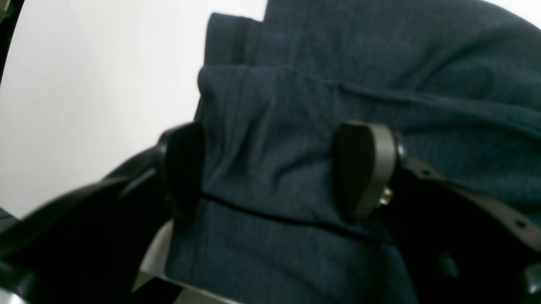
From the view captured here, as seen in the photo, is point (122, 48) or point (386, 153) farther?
point (122, 48)

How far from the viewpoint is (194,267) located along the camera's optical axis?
0.115 metres

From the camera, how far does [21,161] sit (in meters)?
0.171

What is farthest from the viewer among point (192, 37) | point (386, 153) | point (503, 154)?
point (192, 37)

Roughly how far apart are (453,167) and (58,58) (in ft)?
0.867

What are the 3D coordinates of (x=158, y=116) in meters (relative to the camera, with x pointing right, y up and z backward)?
(-0.076, 0.025, -0.149)

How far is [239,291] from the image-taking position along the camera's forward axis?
12.0 cm

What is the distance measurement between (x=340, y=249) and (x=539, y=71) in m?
0.141

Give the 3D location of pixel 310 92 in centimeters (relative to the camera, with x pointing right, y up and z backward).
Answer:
(2.0, 3.5, -12.9)

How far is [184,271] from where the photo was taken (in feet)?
0.378

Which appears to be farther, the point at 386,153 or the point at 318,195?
the point at 318,195

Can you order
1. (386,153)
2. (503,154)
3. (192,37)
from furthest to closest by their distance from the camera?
(192,37) > (503,154) > (386,153)

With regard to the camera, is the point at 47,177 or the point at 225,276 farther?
the point at 47,177

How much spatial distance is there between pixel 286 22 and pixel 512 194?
14.2 cm

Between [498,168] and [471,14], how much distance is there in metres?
0.083

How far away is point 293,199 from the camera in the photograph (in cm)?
10.9

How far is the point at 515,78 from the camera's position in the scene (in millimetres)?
117

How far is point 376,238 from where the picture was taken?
0.339ft

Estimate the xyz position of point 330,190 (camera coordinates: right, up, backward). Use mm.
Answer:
(26, -17, -109)

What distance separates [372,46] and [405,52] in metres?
0.018

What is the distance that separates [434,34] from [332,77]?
0.194ft

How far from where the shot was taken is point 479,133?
105 mm

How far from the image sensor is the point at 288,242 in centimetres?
10.9
